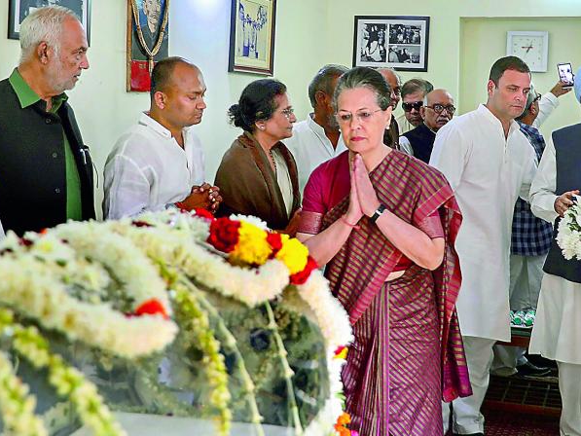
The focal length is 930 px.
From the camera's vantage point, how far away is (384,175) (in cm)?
338

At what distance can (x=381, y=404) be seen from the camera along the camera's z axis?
3.38 m

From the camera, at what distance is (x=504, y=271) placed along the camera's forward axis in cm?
510

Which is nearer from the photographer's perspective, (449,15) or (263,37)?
(263,37)

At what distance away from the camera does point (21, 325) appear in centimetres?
156

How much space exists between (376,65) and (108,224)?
305 inches

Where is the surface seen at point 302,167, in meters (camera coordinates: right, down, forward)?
(0.07, -0.28, 5.31)

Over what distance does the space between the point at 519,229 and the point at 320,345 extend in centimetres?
399

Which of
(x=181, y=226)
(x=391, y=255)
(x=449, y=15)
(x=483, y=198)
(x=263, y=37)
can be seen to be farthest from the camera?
(x=449, y=15)

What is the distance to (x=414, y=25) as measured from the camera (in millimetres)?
9529

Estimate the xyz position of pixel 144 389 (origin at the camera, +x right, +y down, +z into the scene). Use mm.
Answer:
(-302, 355, 1922)

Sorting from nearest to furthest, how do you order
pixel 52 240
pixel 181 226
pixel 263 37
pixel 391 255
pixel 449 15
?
1. pixel 52 240
2. pixel 181 226
3. pixel 391 255
4. pixel 263 37
5. pixel 449 15

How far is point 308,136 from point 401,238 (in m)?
2.15

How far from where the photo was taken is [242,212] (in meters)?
4.36

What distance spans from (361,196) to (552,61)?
23.0 ft

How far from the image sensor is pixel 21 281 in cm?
155

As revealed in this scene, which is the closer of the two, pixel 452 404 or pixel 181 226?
pixel 181 226

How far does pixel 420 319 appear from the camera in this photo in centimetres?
345

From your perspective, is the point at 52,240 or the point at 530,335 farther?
the point at 530,335

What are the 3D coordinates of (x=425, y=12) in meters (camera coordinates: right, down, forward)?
(1.37, -2.09, 9.54)

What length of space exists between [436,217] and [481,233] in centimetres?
175

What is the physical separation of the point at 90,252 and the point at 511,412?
4.31 m

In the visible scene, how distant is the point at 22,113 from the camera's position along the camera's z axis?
3833 millimetres
